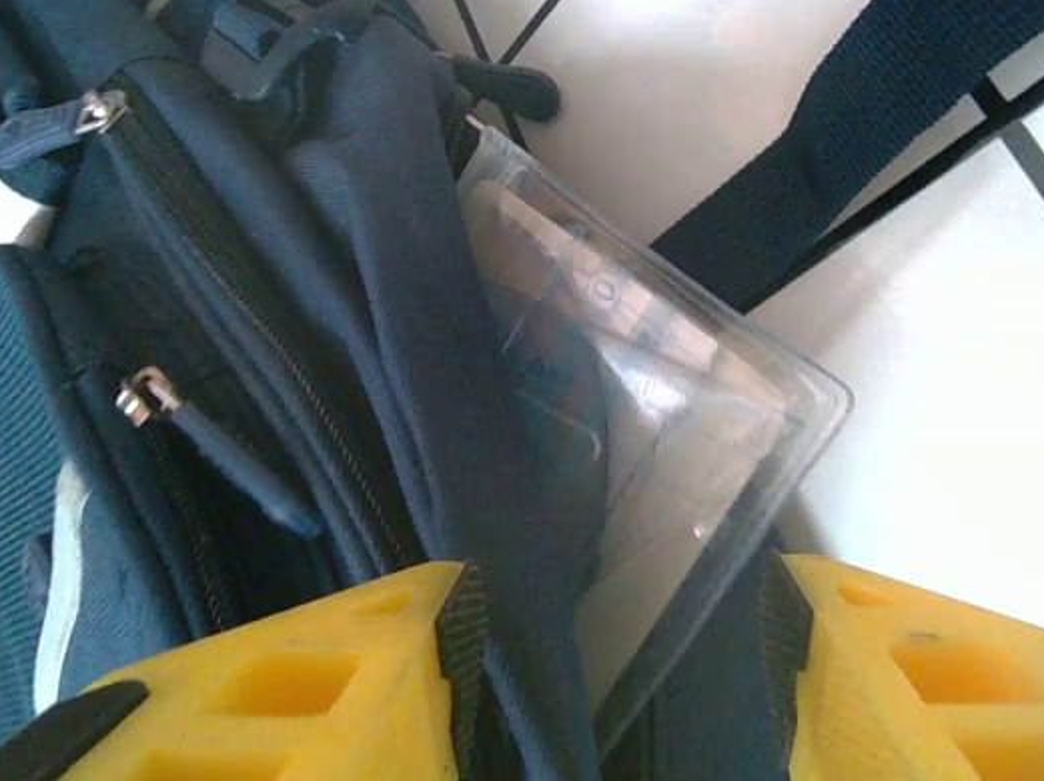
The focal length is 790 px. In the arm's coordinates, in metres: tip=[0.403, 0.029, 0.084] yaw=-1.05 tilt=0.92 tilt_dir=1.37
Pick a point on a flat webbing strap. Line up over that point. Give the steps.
Flat webbing strap: at (966, 61)
Going straight down, the gripper lands at: (897, 517)
Error right in the picture ≈ 0.023 m
Error up in the picture ≈ 0.074 m
Picture right, in the arm's axes = (cos(yaw), sin(yaw)) = (cos(-1.05), sin(-1.05)) = (0.498, -0.867)
Picture up, in the arm's axes = (-sin(yaw), cos(yaw)) = (0.867, 0.498)
Move = error right × picture right + error up × picture up = 0.023 × (0.498, -0.867) + 0.074 × (0.867, 0.498) = (0.076, 0.017) m
New position = tip + move = (0.403, 0.029) + (0.076, 0.017) = (0.479, 0.046) m
Distance to move = √(0.076² + 0.017²) = 0.078 m
Lined up before the move (within 0.02 m)? 0.078 ≥ 0.02, so no
